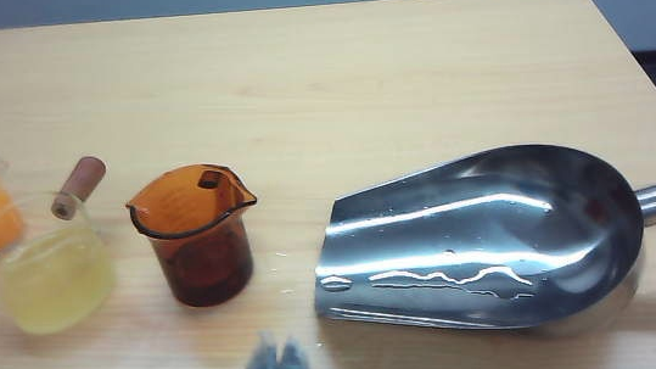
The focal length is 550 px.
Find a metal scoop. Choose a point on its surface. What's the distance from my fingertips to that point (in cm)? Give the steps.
Where the fingertips would meet: pixel (280, 355), depth ~ 9.6 cm
Metal scoop: pixel (483, 239), depth ~ 30.4 cm
Forward = object depth - fingertip depth = 30.4 - 9.6 = 20.8 cm
Right of the fingertips ~ 9.2 cm
Down from the fingertips ~ 1.8 cm
Distance = sqrt(forward**2 + right**2 + down**2) = sqrt(20.8**2 + 9.2**2 + 1.8**2) = 22.8 cm
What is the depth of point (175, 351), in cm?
29.2
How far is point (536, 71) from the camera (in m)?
0.482
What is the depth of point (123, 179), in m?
0.420
